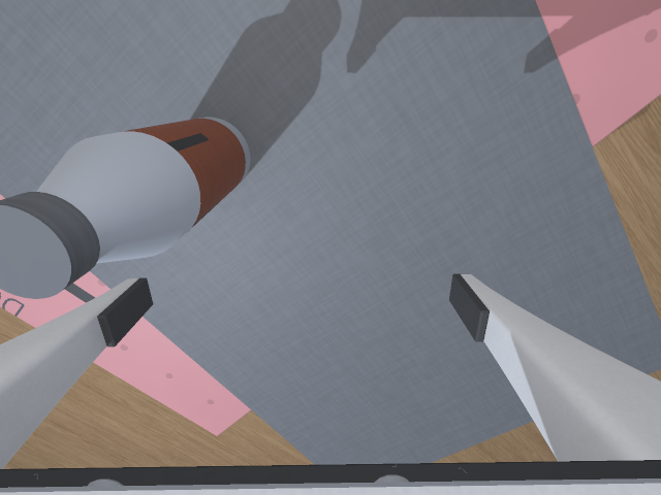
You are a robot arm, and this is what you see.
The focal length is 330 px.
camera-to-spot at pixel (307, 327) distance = 0.316 m
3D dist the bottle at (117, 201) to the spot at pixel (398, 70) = 0.192 m
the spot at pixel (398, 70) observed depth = 0.224 m
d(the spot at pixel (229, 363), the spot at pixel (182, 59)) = 0.270 m
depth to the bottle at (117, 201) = 0.116 m
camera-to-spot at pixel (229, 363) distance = 0.337 m
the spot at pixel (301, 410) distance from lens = 0.364 m
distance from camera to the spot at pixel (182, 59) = 0.223 m
